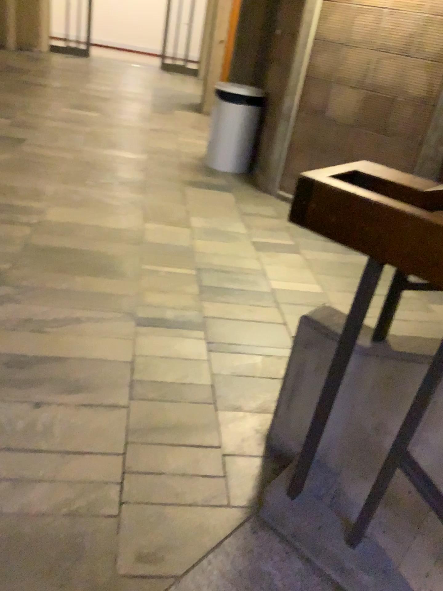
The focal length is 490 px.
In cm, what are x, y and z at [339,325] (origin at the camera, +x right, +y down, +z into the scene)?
(33, 10, 140)

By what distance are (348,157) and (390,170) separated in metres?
2.65

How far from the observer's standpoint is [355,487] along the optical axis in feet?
4.64

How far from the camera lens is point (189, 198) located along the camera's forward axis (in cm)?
378

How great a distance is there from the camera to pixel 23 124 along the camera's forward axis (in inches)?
191

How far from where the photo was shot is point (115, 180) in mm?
3828

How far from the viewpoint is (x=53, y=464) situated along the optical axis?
4.67 feet

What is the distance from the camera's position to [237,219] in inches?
141

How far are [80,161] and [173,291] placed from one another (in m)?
2.16

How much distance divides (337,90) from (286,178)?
0.77m

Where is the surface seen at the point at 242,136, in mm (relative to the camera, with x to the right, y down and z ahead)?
(196, -1388, 4488)

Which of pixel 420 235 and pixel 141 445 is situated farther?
pixel 141 445

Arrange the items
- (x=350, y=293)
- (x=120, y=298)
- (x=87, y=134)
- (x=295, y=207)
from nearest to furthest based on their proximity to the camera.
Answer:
(x=295, y=207)
(x=120, y=298)
(x=350, y=293)
(x=87, y=134)

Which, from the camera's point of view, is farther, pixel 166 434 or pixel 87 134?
pixel 87 134

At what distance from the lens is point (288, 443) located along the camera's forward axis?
154 centimetres

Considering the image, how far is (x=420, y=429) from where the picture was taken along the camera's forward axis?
1155mm

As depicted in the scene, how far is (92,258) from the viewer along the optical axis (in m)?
2.61

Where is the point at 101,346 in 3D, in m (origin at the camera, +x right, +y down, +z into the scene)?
(-0.47, 0.23, 1.96)

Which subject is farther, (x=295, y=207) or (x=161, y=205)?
(x=161, y=205)

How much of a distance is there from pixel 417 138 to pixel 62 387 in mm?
2799

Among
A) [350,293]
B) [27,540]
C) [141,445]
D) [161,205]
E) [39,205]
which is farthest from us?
[161,205]

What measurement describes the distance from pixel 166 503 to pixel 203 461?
196 millimetres

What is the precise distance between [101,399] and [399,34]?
2991mm
